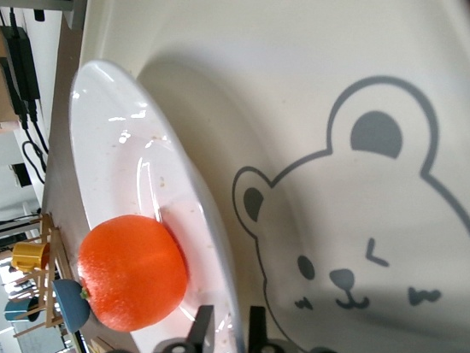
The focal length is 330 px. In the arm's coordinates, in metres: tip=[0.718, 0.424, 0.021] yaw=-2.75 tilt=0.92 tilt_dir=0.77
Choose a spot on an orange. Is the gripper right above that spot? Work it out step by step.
Orange: pixel (131, 264)
Going straight down, the gripper lands at: (259, 311)
Gap right in the picture ≈ -0.068 m
Gap up in the picture ≈ 0.012 m
Picture right, in the arm's axes = (cos(yaw), sin(yaw)) = (cos(-2.75), sin(-2.75)) = (-0.924, -0.382)
Picture up, in the arm's axes = (-sin(yaw), cos(yaw)) = (0.382, -0.924)
Move = gap right × picture right + gap up × picture up = -0.068 × (-0.924, -0.382) + 0.012 × (0.382, -0.924) = (0.067, 0.015) m
Target = tip + move = (0.718, 0.424) + (0.067, 0.015) = (0.785, 0.439) m
Distance to move = √(0.067² + 0.015²) = 0.069 m
Lined up (within 0.02 m)? 0.069 ≥ 0.02, so no
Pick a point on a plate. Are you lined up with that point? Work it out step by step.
Plate: pixel (135, 168)
Going straight down, the gripper lands at: (259, 311)
Gap right in the picture ≈ -0.125 m
Gap up in the picture ≈ 0.051 m
Picture right, in the arm's axes = (cos(yaw), sin(yaw)) = (cos(-2.75), sin(-2.75)) = (-0.924, -0.382)
Picture up, in the arm's axes = (-sin(yaw), cos(yaw)) = (0.382, -0.924)
Move = gap right × picture right + gap up × picture up = -0.125 × (-0.924, -0.382) + 0.051 × (0.382, -0.924) = (0.135, 0.001) m
Target = tip + move = (0.718, 0.424) + (0.135, 0.001) = (0.853, 0.425) m
Distance to move = √(0.135² + 0.001²) = 0.135 m
Lined up (within 0.02 m)? 0.135 ≥ 0.02, so no
